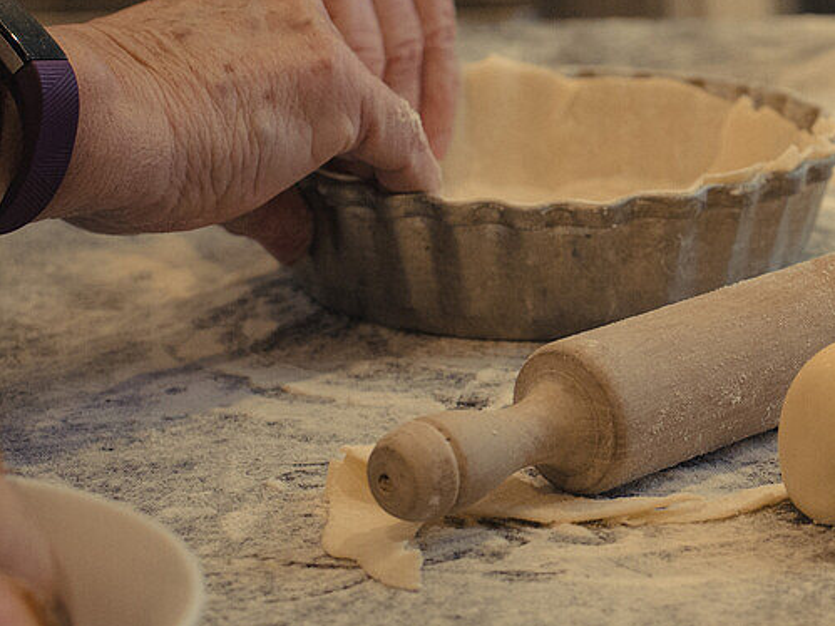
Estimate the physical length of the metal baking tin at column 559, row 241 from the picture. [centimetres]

18.6 centimeters

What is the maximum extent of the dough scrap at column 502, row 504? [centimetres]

14.3 centimeters

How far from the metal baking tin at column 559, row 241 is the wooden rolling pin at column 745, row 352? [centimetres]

10.4 centimeters

